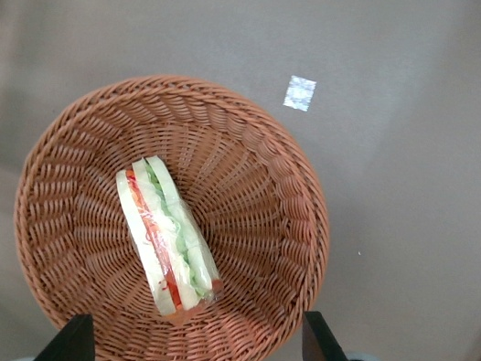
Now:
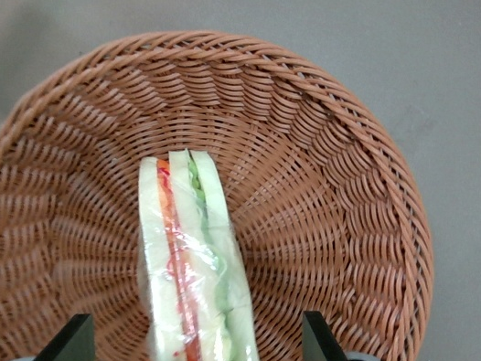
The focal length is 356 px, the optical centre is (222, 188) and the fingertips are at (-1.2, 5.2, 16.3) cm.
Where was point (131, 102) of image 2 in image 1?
[97, 137]
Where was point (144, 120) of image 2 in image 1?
[110, 145]
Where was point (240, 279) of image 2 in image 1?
[191, 231]
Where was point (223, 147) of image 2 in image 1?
[169, 148]
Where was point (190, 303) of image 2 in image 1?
[162, 253]
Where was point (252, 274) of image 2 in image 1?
[215, 227]
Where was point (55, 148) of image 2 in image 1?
[58, 183]
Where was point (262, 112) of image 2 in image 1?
[187, 116]
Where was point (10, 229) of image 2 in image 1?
[48, 244]
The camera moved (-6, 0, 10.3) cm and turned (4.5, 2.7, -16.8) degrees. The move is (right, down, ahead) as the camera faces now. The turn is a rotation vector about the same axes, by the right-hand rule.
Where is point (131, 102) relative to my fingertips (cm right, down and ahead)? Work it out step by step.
Match in image 1: (97, 137)
Lens distortion: small
With the camera's turn undone = (97, 137) rotated by (-4.5, -2.7, 16.8) degrees = (96, 128)
Shift in x = 96 - 131 = -35 px
Pixels from centre = 96 - 222 = -126 px
Depth = (focal length * move right - pixels from centre * move ahead) / shift = (356 * (-6) - (-126) * 10.3) / (-35) = (-2136 - (-1297.8)) / (-35) = -838.2 / (-35) = 23.9 cm
Right of the camera = (x - centre x) * depth / focal length = (131 - 222) * 23.9 / 356 = -6.1 cm
Down from the camera = (y - centre y) * depth / focal length = (102 - 188) * 23.9 / 356 = -5.8 cm
From the fingertips = (right, down, depth) - fingertips = (-6.1, -5.8, 23.9) - (-1.2, 5.2, 16.3) = (-4.9, -11.0, 7.6) cm
Between the fingers? no
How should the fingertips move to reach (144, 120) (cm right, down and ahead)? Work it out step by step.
Match in image 1: (110, 145)
Lens distortion: small
With the camera's turn undone = (110, 145) rotated by (-4.5, -2.7, 16.8) degrees = (106, 139)
Shift in x = 106 - 144 = -38 px
Pixels from centre = 106 - 222 = -116 px
Depth = (focal length * move right - pixels from centre * move ahead) / shift = (356 * (-6) - (-116) * 10.3) / (-38) = (-2136 - (-1194.8)) / (-38) = -941.2 / (-38) = 24.8 cm
Right of the camera = (x - centre x) * depth / focal length = (144 - 222) * 24.8 / 356 = -5.4 cm
Down from the camera = (y - centre y) * depth / focal length = (120 - 188) * 24.8 / 356 = -4.7 cm
From the fingertips = (right, down, depth) - fingertips = (-5.4, -4.7, 24.8) - (-1.2, 5.2, 16.3) = (-4.2, -9.9, 8.5) cm
Between the fingers? no
